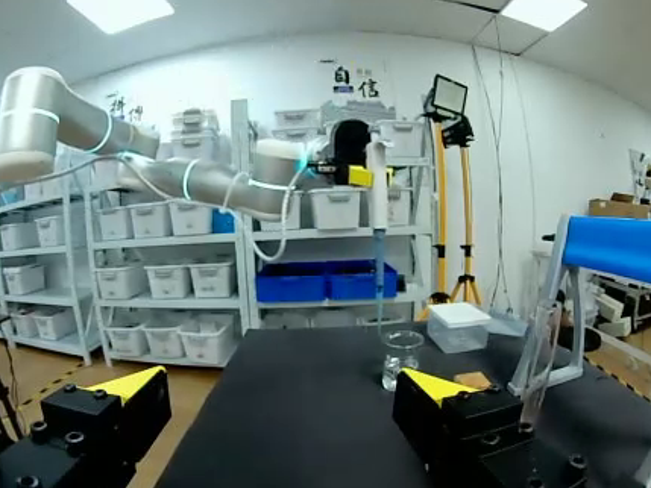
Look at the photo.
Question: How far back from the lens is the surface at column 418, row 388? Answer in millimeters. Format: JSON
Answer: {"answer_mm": 87}

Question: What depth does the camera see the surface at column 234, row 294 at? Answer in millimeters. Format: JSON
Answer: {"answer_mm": 2013}

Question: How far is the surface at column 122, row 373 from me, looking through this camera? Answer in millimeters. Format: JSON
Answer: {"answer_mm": 1813}

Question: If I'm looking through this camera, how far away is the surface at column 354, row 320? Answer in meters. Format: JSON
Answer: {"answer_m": 2.170}

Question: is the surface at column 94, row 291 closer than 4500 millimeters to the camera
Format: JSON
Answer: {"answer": true}

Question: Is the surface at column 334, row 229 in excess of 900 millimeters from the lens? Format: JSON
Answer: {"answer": true}

